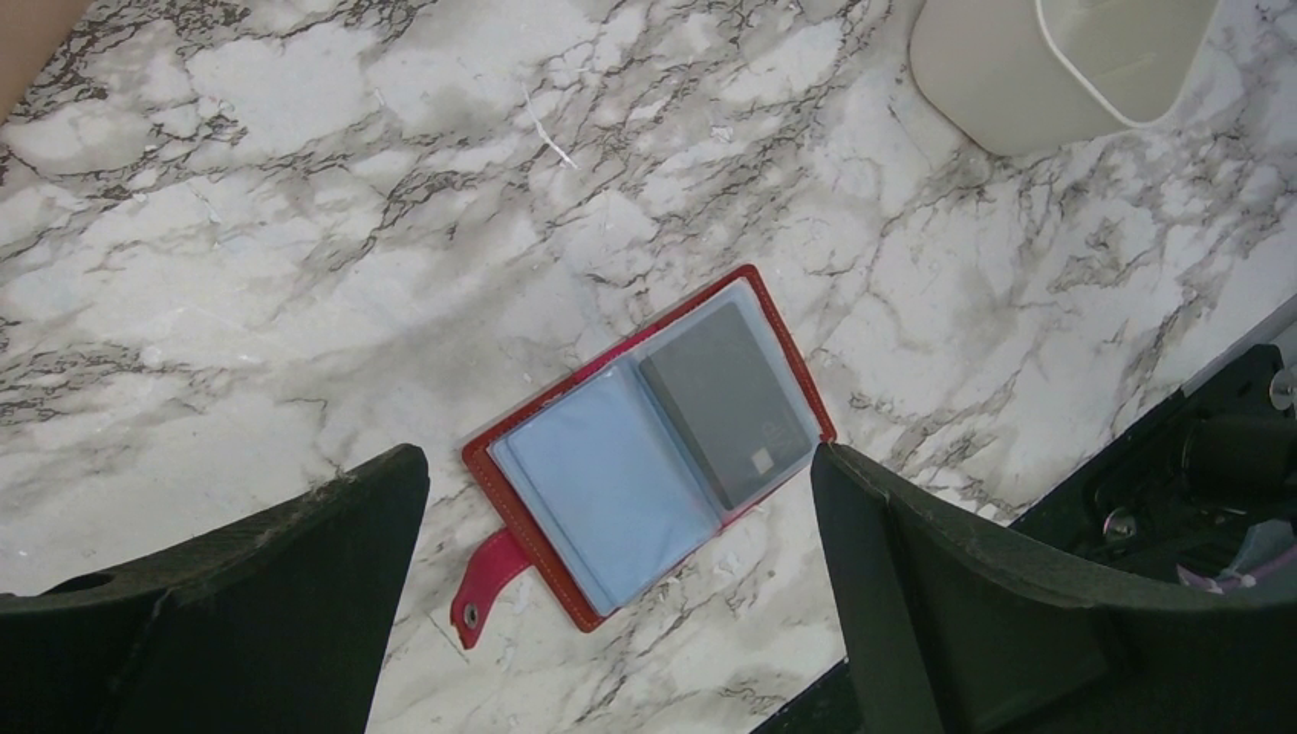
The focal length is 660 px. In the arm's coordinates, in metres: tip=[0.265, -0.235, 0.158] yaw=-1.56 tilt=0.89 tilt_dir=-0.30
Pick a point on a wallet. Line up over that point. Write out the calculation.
Wallet: pixel (641, 451)
Where the gripper would land: (517, 405)
Offset right in the picture ≈ 0.053 m
Offset up in the picture ≈ -0.022 m
Picture right, in the arm's axes = (cos(yaw), sin(yaw)) = (cos(-1.56), sin(-1.56)) = (0.011, -1.000)
Picture up, in the arm's axes = (-sin(yaw), cos(yaw)) = (1.000, 0.011)
Move = offset right × picture right + offset up × picture up = 0.053 × (0.011, -1.000) + (-0.022) × (1.000, 0.011) = (-0.021, -0.053) m
New position = tip + move = (0.265, -0.235) + (-0.021, -0.053) = (0.244, -0.288) m
Length of the move = √((-0.021)² + (-0.053)²) = 0.057 m
Lined up before moving (within 0.02 m)? 0.057 ≥ 0.02, so no
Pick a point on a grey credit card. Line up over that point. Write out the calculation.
Grey credit card: pixel (708, 375)
Where the gripper would land: (517, 405)
Offset right in the picture ≈ 0.084 m
Offset up in the picture ≈ 0.011 m
Picture right, in the arm's axes = (cos(yaw), sin(yaw)) = (cos(-1.56), sin(-1.56)) = (0.011, -1.000)
Picture up, in the arm's axes = (-sin(yaw), cos(yaw)) = (1.000, 0.011)
Move = offset right × picture right + offset up × picture up = 0.084 × (0.011, -1.000) + 0.011 × (1.000, 0.011) = (0.012, -0.084) m
New position = tip + move = (0.265, -0.235) + (0.012, -0.084) = (0.277, -0.319) m
Length of the move = √(0.012² + (-0.084)²) = 0.085 m
Lined up before moving (within 0.02 m)? 0.085 ≥ 0.02, so no
